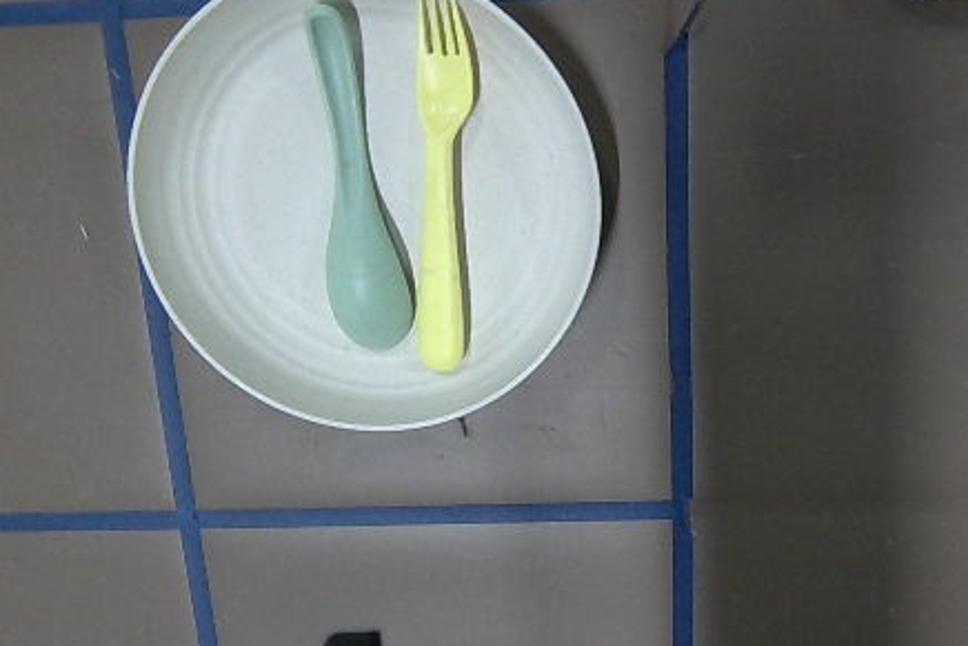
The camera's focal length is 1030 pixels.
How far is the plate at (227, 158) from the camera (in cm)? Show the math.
Physical span ≈ 20.0 cm
Opposite edges: (129, 193), (598, 193)
Span in pixels = 598 - 129 = 469 px
Depth = focal length * physical span / span in pixels = 1030 * 20.0 / 469 = 43.9 cm
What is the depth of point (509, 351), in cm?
46.2
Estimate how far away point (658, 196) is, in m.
0.453
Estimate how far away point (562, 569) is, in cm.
49.9
